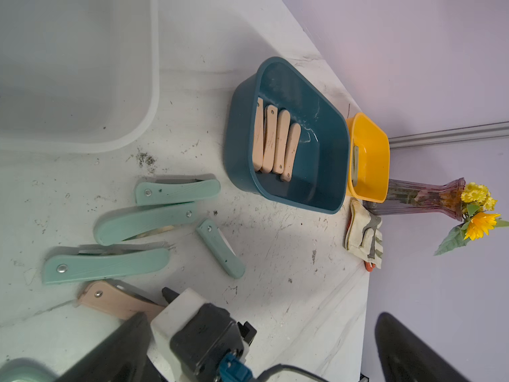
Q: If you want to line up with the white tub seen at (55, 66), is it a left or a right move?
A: Left
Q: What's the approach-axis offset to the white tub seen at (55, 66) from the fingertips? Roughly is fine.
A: Approximately 14 centimetres
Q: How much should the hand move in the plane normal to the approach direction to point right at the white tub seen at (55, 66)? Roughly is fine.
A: 17 centimetres left and 9 centimetres up
